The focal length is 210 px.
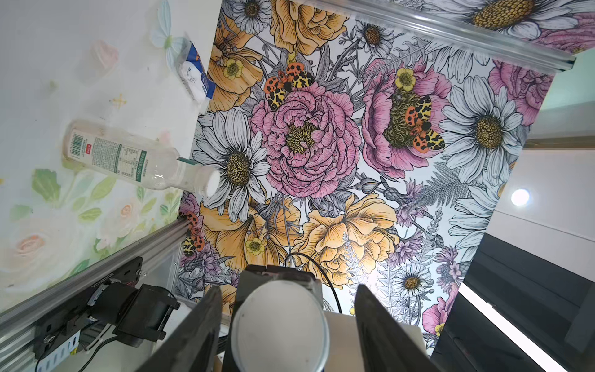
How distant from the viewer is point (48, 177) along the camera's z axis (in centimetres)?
27.9

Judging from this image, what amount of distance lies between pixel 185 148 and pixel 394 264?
0.73 meters

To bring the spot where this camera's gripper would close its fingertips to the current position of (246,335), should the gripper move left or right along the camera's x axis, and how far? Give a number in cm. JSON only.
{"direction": "left", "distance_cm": 1.9}

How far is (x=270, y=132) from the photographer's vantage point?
665 mm

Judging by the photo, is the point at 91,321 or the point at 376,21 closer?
the point at 91,321

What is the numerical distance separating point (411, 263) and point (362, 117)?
47.0 cm

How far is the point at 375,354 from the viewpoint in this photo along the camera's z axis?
7.8 centimetres

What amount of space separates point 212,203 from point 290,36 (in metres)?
0.55

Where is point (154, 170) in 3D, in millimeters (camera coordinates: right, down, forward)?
(-184, -12, 281)

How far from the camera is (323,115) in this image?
648mm

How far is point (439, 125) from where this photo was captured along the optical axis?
0.63 m

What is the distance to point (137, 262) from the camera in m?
0.49

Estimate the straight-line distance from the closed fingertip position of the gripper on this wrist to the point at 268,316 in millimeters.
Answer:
12

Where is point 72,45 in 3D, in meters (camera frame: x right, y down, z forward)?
(-0.280, -0.161, 0.267)

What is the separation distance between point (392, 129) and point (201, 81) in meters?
0.55

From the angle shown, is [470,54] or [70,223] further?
[470,54]

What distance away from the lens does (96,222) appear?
1.210ft

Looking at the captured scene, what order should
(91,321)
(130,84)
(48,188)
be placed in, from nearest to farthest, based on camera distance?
(48,188)
(130,84)
(91,321)

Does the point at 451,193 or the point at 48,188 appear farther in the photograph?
the point at 451,193

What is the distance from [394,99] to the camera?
0.63 m

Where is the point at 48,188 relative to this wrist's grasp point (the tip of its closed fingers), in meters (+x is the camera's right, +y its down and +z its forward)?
(-0.330, -0.039, 0.187)

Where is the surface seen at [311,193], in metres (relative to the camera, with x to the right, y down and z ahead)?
(0.066, 0.040, 0.679)

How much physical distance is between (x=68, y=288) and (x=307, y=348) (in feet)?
1.55

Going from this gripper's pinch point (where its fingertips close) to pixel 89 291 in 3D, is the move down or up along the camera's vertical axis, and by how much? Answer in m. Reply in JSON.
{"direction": "down", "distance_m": 0.140}

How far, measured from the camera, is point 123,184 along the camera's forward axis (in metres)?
0.41

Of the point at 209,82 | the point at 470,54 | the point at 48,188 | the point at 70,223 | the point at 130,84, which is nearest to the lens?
the point at 48,188

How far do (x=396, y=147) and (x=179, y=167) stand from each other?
600mm
